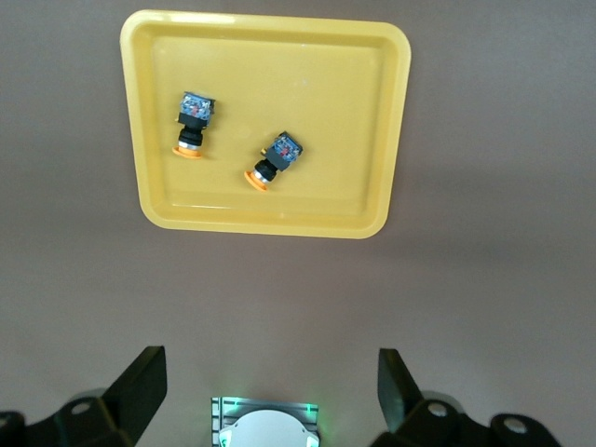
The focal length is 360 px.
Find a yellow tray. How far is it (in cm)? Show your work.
Pixel: (319, 79)
Opposite edges: (129, 118), (399, 131)
Size in the image = √((399 − 129)² + (131 − 118)²) = 270 px
Actual size ≈ 33.3 cm
Distance = focal length × actual size / size in the image = 360 × 33.3 / 270 = 44.4 cm
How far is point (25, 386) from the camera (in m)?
0.652
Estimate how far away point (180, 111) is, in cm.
46.4
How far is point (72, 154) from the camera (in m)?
0.488
